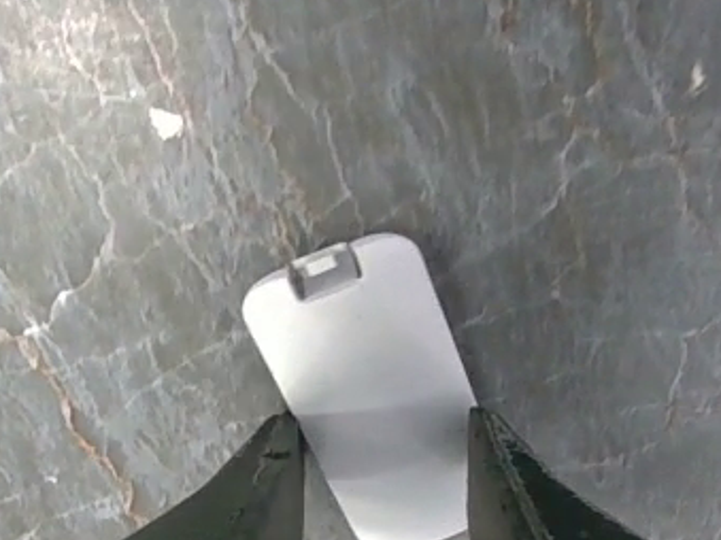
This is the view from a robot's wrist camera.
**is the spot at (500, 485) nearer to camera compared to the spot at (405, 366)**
yes

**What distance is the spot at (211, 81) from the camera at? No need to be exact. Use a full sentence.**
The spot at (211, 81) has a depth from the camera of 13 cm.

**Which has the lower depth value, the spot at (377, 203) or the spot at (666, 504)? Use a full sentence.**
For the spot at (377, 203) versus the spot at (666, 504), closer to the camera is the spot at (377, 203).

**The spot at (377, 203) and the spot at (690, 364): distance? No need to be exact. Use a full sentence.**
The real-world distance between the spot at (377, 203) and the spot at (690, 364) is approximately 6 cm.

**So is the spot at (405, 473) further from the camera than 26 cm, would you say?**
no

